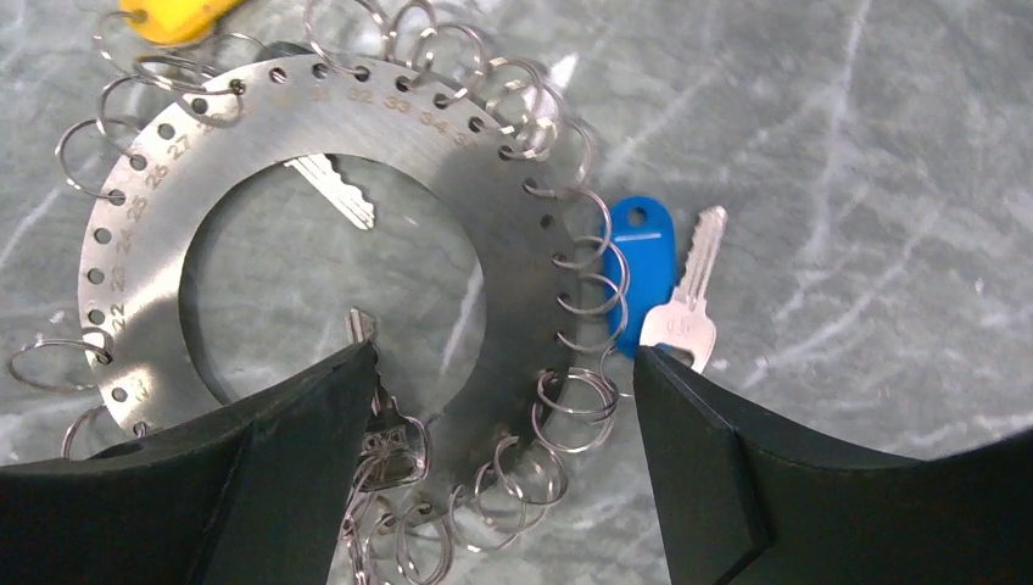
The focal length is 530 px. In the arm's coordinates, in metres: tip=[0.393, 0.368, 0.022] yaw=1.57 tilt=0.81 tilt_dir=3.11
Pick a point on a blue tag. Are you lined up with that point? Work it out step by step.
Blue tag: at (643, 224)
Going straight down, the gripper lands at: (506, 351)
Offset right in the image ≈ 0.040 m
Offset up in the image ≈ 0.037 m
Image right, in the arm's axes = (cos(yaw), sin(yaw)) = (cos(1.57), sin(1.57)) = (0.001, 1.000)
Image up, in the arm's axes = (-sin(yaw), cos(yaw)) = (-1.000, 0.001)
Move = offset right * image right + offset up * image up = 0.040 * (0.001, 1.000) + 0.037 * (-1.000, 0.001) = (-0.037, 0.040) m
Target = tip + move = (0.393, 0.368) + (-0.037, 0.040) = (0.356, 0.408) m
Distance to move = sqrt((-0.037)^2 + 0.040^2) = 0.054 m
Lined up (within 0.02 m)? 0.054 >= 0.02, so no
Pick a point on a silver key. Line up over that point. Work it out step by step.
Silver key: at (342, 194)
Going straight down, the gripper lands at: (506, 351)
Offset right in the image ≈ -0.047 m
Offset up in the image ≈ 0.046 m
Image right, in the arm's axes = (cos(yaw), sin(yaw)) = (cos(1.57), sin(1.57)) = (0.001, 1.000)
Image up, in the arm's axes = (-sin(yaw), cos(yaw)) = (-1.000, 0.001)
Move = offset right * image right + offset up * image up = -0.047 * (0.001, 1.000) + 0.046 * (-1.000, 0.001) = (-0.046, -0.047) m
Target = tip + move = (0.393, 0.368) + (-0.046, -0.047) = (0.347, 0.321) m
Distance to move = sqrt((-0.046)^2 + (-0.047)^2) = 0.066 m
Lined up to begin with (within 0.02 m)? 0.066 >= 0.02, so no
